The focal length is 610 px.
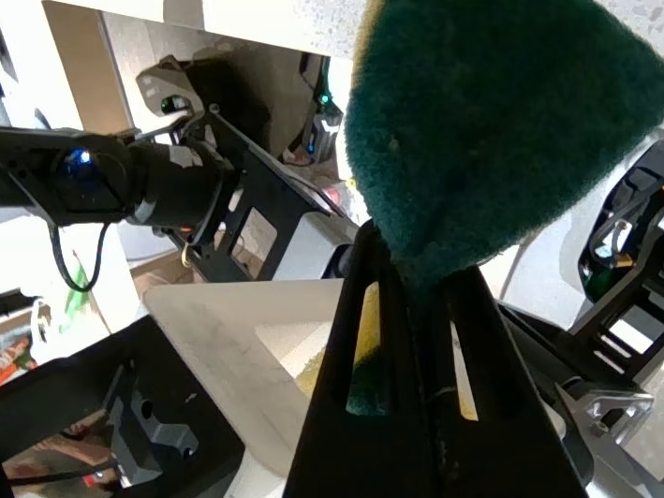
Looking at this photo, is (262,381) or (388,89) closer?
(388,89)

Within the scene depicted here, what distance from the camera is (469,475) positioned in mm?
78

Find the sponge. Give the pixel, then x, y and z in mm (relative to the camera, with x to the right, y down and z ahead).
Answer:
(499,98), at (28, -25, 101)

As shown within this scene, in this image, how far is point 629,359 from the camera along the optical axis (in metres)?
0.834

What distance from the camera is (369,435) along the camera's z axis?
0.083m

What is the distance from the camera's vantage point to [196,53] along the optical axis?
2274mm

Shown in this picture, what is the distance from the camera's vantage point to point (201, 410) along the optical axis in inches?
10.27

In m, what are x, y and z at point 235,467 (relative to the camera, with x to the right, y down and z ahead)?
(-0.040, 0.091, 0.248)

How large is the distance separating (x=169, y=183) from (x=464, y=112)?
0.523 m

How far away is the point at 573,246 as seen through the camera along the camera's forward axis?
41.64 inches

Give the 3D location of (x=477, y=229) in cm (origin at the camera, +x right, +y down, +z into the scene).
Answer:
(2.5, -0.3, 10.4)

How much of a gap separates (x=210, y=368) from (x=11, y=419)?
0.291ft

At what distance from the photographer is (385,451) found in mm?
80

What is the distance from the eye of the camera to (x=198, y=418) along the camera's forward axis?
0.849ft

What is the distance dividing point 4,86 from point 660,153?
132.1 cm

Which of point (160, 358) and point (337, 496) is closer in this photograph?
point (337, 496)

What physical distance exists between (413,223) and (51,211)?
1.576 ft

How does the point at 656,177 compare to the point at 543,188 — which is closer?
the point at 543,188
